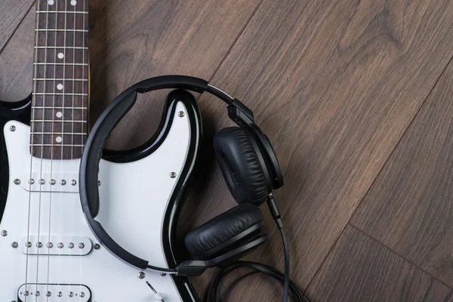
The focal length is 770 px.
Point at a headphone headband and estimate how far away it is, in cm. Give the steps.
Position in the image: (116, 118)
Opposite edges: (81, 201), (223, 92)
Size in pixels = √((223 - 81)² + (201 - 92)²) = 179 px
Physical size ≈ 16.9 cm
Depth = focal length · physical size / size in pixels = 770 · 16.9 / 179 = 72.7 cm
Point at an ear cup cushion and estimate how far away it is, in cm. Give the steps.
Position in the image: (240, 165)
Opposite edges: (224, 128), (258, 204)
Size in pixels = √((258 - 224)² + (204 - 128)²) = 83 px
Physical size ≈ 8.0 cm
Depth = focal length · physical size / size in pixels = 770 · 8.0 / 83 = 74.2 cm
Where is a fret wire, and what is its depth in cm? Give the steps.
Position in the image: (54, 145)
Opposite edges: (30, 144), (84, 146)
Size in pixels = √((84 - 30)² + (146 - 144)²) = 54 px
Physical size ≈ 5.3 cm
Depth = focal length · physical size / size in pixels = 770 · 5.3 / 54 = 75.6 cm
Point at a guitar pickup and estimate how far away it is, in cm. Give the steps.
Position in the image: (55, 245)
Opposite edges: (19, 244), (92, 246)
Size in pixels = √((92 - 19)² + (246 - 244)²) = 73 px
Physical size ≈ 7.2 cm
Depth = focal length · physical size / size in pixels = 770 · 7.2 / 73 = 75.9 cm
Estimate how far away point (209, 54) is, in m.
0.833
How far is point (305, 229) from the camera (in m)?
0.817
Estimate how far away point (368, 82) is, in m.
0.828
